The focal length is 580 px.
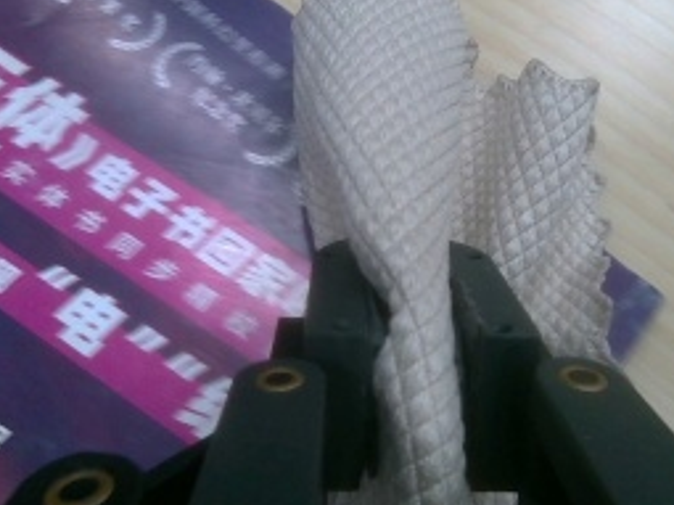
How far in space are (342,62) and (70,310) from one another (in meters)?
0.070

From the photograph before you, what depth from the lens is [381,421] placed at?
0.245 ft

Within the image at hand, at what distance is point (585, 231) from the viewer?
10.6 centimetres

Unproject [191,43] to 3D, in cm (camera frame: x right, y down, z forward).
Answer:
(-3.5, -5.0, 13.6)

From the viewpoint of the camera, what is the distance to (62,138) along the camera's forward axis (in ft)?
0.411

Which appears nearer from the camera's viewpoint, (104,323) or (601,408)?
(601,408)

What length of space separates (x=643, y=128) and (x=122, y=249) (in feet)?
0.435

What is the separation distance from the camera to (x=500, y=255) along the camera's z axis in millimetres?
100

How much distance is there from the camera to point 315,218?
0.373 ft

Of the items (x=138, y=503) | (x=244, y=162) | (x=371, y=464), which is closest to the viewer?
(x=138, y=503)

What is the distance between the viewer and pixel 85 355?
109mm

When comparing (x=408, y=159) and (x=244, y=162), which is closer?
(x=408, y=159)

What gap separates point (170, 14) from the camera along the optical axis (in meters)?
0.139

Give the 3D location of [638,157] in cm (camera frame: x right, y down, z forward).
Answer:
(7.8, -2.5, 14.6)

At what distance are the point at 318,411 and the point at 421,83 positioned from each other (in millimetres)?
60

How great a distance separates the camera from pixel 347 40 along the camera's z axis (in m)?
0.098

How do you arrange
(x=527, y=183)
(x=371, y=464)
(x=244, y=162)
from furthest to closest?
(x=244, y=162)
(x=527, y=183)
(x=371, y=464)

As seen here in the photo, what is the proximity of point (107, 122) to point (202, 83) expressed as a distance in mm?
23

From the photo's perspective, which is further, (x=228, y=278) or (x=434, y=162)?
(x=228, y=278)

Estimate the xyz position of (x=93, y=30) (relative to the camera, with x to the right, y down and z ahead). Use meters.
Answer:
(-0.058, -0.053, 0.136)

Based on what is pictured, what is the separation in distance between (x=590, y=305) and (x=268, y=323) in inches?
2.35

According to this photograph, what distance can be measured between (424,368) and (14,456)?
7.7cm

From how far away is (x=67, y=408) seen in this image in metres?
0.106
